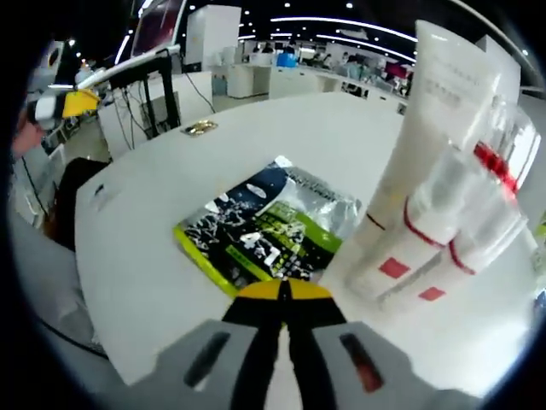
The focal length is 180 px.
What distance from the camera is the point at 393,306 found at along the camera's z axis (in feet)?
0.356

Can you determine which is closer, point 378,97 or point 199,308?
point 199,308

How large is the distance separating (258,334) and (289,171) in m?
0.188

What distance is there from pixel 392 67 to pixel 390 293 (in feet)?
16.309

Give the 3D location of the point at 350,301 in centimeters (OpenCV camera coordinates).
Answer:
(5.2, 7.7, 11.5)

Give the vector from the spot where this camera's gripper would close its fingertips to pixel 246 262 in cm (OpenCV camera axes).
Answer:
(-4.0, -0.7, 0.3)

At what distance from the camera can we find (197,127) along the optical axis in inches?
12.11

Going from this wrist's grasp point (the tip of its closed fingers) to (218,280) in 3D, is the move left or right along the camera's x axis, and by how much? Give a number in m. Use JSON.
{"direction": "left", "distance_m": 0.059}

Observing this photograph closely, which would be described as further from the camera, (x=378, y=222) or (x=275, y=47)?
(x=275, y=47)

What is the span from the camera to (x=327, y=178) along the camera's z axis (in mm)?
219

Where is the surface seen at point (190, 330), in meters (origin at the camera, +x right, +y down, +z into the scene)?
(-0.064, 0.090, 0.087)

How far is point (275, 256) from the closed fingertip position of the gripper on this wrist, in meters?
0.022

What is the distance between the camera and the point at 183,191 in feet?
0.591

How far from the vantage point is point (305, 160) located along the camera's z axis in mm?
245

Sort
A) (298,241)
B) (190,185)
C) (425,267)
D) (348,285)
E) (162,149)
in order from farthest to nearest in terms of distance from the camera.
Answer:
(162,149), (190,185), (298,241), (348,285), (425,267)

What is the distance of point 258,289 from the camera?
9.0 cm

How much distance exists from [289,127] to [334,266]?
10.81 inches

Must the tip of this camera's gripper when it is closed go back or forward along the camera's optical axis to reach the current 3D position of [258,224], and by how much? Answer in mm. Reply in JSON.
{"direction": "forward", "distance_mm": 30}

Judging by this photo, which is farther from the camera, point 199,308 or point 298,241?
point 298,241

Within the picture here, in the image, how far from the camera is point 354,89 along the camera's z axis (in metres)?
3.125

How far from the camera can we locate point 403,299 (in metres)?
0.082

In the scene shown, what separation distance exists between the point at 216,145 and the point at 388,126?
508 mm

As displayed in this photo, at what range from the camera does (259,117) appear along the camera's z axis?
358 mm

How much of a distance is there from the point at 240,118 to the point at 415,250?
1.254 feet

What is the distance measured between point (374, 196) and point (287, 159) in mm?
142

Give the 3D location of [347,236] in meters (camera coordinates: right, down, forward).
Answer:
(0.061, 0.033, 0.159)

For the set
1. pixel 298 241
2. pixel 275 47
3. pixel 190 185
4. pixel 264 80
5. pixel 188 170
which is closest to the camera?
pixel 298 241
